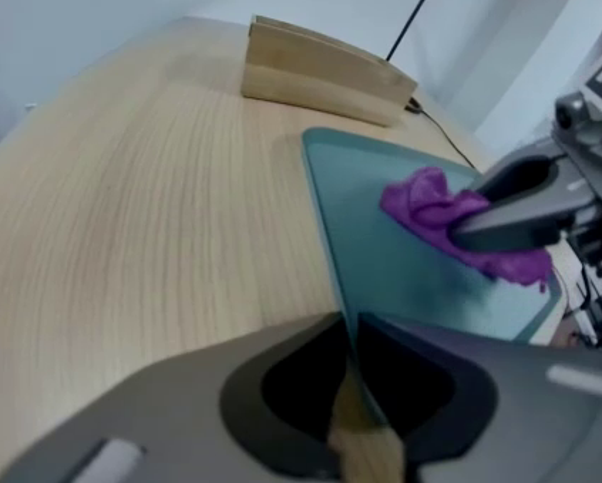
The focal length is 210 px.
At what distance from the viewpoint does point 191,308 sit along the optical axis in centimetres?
9.3

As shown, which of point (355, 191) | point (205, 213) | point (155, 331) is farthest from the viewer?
point (355, 191)

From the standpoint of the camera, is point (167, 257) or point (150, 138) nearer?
point (167, 257)

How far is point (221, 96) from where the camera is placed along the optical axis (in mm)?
198

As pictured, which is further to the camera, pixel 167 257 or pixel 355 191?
pixel 355 191

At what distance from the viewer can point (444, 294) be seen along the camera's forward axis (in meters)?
0.13

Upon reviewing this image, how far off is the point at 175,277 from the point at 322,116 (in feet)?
0.79

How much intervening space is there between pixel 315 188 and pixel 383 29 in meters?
0.92

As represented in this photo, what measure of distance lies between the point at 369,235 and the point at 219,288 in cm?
10.3

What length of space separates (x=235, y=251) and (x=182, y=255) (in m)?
0.03

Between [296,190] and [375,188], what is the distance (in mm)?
75

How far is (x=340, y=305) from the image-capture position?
0.12 metres

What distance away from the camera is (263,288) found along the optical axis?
0.11 metres

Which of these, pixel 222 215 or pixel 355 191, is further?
pixel 355 191

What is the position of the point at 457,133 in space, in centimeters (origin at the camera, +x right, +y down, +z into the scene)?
(40.1, -27.4, 42.0)

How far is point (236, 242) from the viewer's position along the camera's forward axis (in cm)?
11.8

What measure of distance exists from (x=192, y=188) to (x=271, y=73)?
164 mm

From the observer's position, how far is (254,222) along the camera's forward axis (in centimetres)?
12.9

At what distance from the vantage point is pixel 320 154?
0.622 ft

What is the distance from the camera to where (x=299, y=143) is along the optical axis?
191 mm

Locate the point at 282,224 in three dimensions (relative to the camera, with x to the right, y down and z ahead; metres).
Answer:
(-0.012, -0.011, 0.135)

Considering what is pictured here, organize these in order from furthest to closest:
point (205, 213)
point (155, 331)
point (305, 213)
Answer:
1. point (305, 213)
2. point (205, 213)
3. point (155, 331)

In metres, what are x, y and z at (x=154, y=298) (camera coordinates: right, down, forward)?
(-0.066, 0.027, 0.089)
